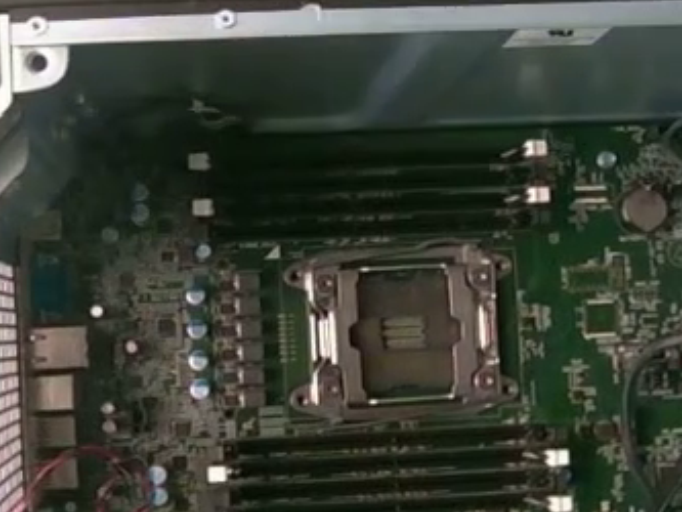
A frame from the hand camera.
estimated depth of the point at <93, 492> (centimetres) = 33.4
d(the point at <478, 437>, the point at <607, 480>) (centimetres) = 6.3
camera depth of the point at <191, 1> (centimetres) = 21.4
